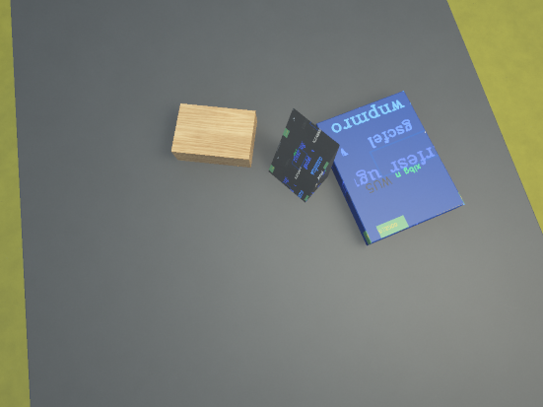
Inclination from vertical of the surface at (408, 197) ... 90°
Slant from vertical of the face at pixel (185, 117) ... 90°
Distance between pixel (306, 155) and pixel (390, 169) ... 4 in
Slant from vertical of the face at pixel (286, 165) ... 20°
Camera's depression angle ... 78°
